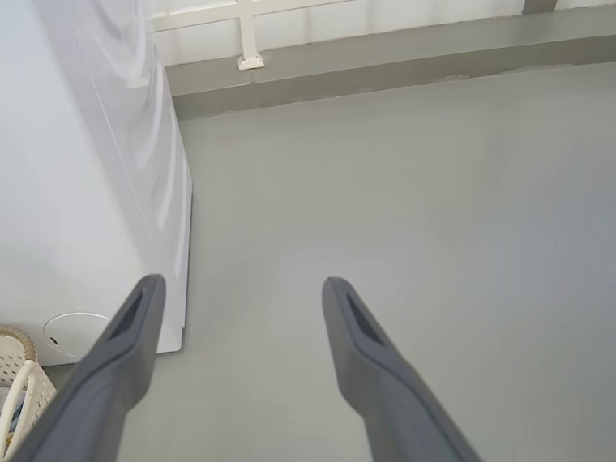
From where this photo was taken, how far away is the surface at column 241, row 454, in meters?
0.436
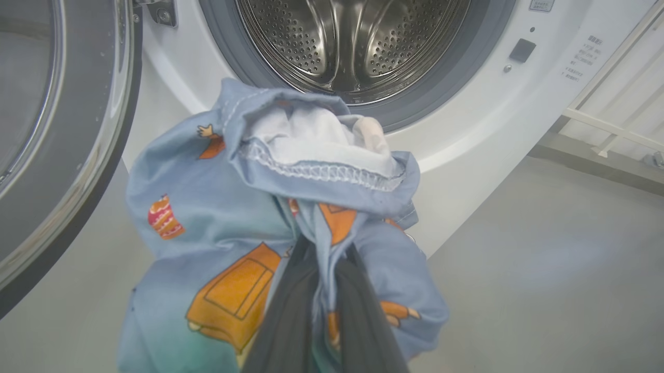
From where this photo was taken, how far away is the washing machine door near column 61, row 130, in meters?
0.158
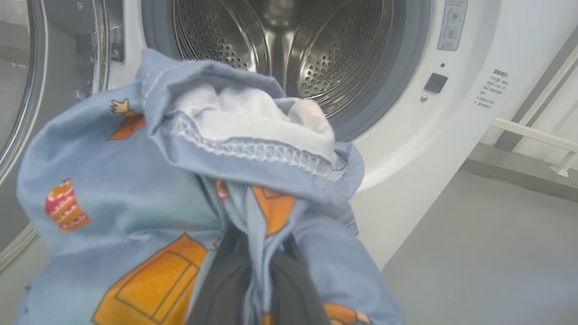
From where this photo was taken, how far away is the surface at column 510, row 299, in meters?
0.767
